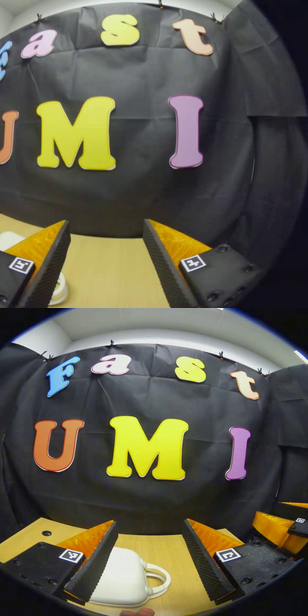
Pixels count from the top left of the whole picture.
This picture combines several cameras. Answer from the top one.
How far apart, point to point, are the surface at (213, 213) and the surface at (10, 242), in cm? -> The distance is about 98.1 centimeters.
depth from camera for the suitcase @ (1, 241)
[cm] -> Depth: 39.5 centimeters.
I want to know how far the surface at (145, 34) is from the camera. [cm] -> Roughly 64.0 centimeters from the viewpoint.
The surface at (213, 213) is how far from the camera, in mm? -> 799 millimeters.
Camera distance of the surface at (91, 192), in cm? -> The surface at (91, 192) sits about 63.5 centimeters away.
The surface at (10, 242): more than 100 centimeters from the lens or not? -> No
